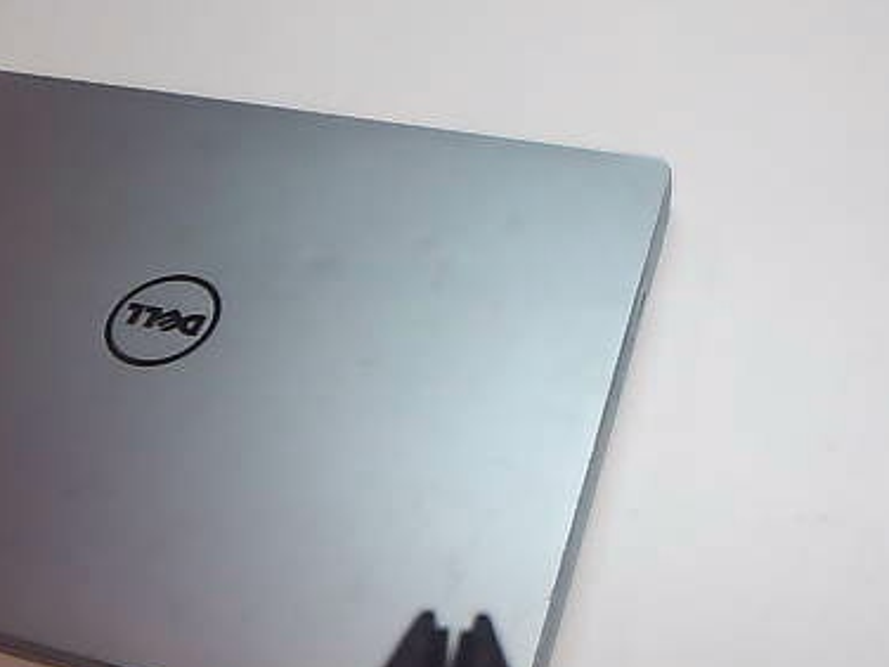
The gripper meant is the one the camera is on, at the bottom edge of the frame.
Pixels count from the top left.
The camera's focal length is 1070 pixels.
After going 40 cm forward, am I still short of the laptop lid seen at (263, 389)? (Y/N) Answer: N.
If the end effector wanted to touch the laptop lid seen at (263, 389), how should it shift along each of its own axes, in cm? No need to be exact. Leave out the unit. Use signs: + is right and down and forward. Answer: -9, 15, 22
